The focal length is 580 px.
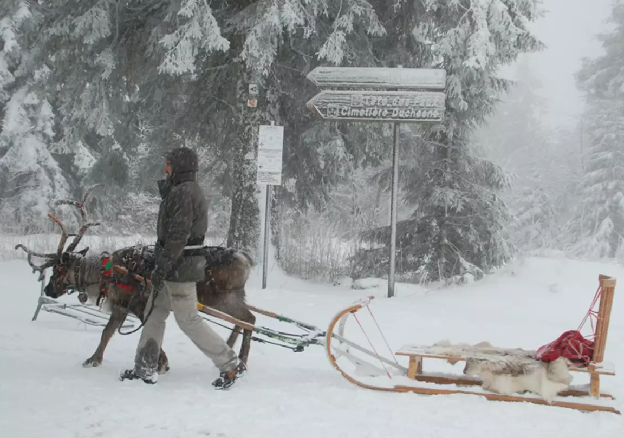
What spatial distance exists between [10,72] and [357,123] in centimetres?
1445

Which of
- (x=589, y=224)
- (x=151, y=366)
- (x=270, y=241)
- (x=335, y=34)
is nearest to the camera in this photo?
(x=151, y=366)

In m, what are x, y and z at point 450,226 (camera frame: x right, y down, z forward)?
(3.08, 0.16, 13.05)

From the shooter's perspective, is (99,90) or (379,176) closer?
(99,90)

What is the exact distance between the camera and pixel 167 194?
529cm

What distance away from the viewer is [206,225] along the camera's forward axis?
5.32m

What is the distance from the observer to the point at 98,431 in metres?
3.99

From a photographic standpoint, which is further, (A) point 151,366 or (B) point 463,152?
(B) point 463,152

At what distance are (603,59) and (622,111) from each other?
11.0ft

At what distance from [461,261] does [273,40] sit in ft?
20.0

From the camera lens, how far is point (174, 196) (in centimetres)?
513

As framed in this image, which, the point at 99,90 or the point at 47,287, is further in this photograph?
the point at 99,90

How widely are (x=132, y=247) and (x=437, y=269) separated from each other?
843 cm

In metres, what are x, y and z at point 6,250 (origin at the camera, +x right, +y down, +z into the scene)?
(-6.86, 0.72, 13.08)

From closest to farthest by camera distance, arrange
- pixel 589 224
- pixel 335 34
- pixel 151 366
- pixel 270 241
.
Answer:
pixel 151 366 < pixel 335 34 < pixel 270 241 < pixel 589 224

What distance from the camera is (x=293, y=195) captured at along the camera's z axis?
1397 centimetres

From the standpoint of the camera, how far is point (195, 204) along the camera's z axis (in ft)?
17.0

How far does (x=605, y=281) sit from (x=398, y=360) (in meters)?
2.46

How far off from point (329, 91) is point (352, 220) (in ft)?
21.5

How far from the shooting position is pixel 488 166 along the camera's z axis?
12.9m

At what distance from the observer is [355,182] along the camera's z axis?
49.5 feet

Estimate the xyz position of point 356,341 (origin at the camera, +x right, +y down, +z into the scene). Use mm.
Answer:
(563, 1541, 7354)

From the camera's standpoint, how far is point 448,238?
13080mm
